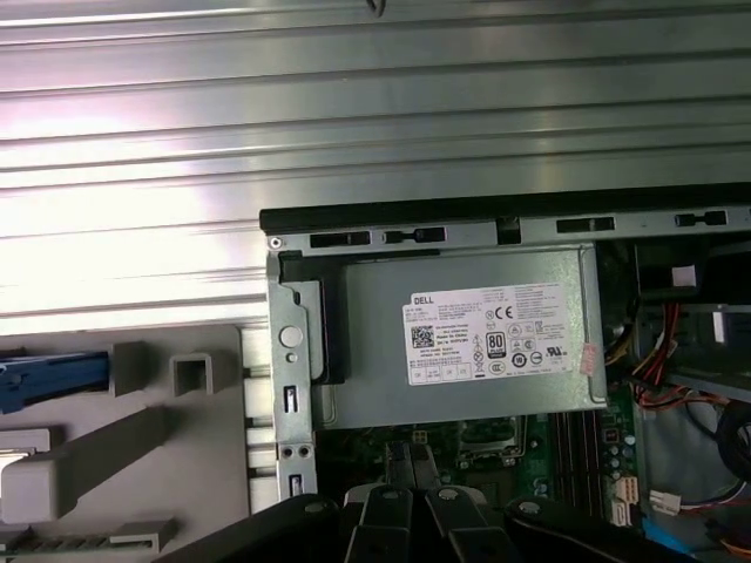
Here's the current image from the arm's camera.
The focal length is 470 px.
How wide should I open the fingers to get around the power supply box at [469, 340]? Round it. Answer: 8 cm.
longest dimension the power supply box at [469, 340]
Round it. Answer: 12 cm.
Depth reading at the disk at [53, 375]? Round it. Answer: 27 cm.
